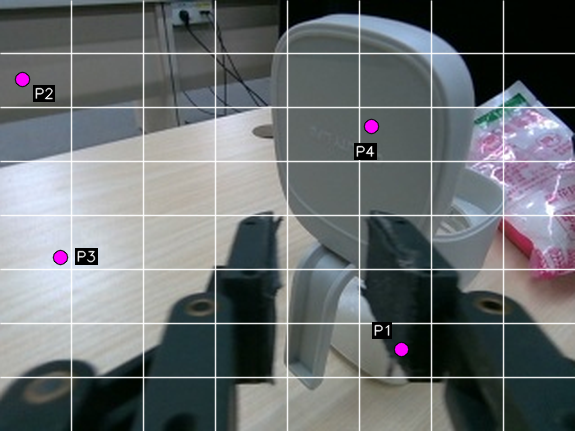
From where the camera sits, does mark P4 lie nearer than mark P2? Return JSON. {"result": true}
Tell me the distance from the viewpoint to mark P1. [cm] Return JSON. {"result_cm": 7.8}
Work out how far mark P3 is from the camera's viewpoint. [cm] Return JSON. {"result_cm": 29.0}
